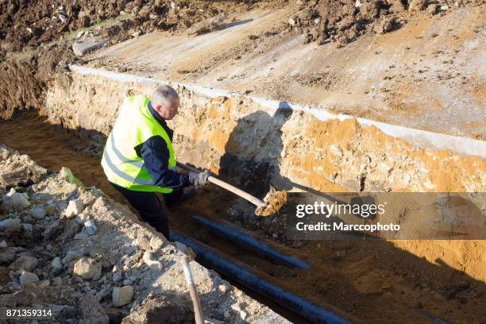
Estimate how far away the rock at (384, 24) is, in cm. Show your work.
Edge pixels: (374, 25), (394, 25)
True size ≈ 33.9 cm
Size in pixels = 394 - 374 = 20 px
Focal length ≈ 430 px
Distance from the camera = focal length * true size / size in pixels = 430 * 33.9 / 20 = 728.9 cm
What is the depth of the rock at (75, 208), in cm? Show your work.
Edge pixels: (65, 209), (83, 209)
True size ≈ 19.6 cm
Size in pixels = 83 - 65 = 18 px
Distance from the camera = focal length * true size / size in pixels = 430 * 19.6 / 18 = 468.2 cm
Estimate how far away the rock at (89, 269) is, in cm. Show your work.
Edge pixels: (72, 268), (101, 268)
True size ≈ 25.2 cm
Size in pixels = 101 - 72 = 29 px
Distance from the camera = focal length * true size / size in pixels = 430 * 25.2 / 29 = 373.7 cm
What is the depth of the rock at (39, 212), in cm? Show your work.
Edge pixels: (29, 212), (46, 212)
True size ≈ 18.4 cm
Size in pixels = 46 - 29 = 17 px
Distance from the camera = focal length * true size / size in pixels = 430 * 18.4 / 17 = 465.4 cm
